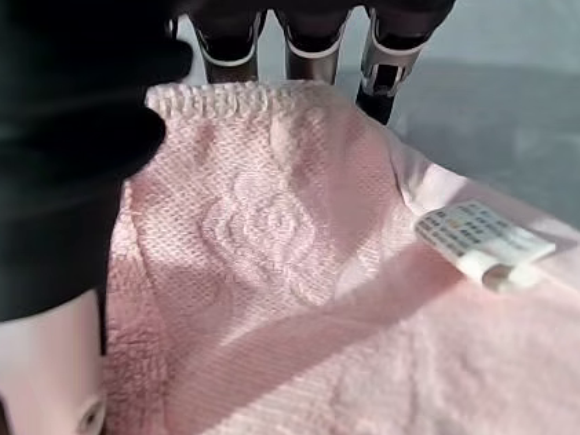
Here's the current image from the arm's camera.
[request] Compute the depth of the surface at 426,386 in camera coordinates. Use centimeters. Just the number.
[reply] 12.1
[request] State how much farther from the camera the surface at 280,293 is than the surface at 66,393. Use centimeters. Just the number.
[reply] 4.5
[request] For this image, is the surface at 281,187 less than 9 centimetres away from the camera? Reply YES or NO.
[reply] NO
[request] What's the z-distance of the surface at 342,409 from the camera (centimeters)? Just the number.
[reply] 11.4
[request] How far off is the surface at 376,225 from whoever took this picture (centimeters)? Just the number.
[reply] 13.3
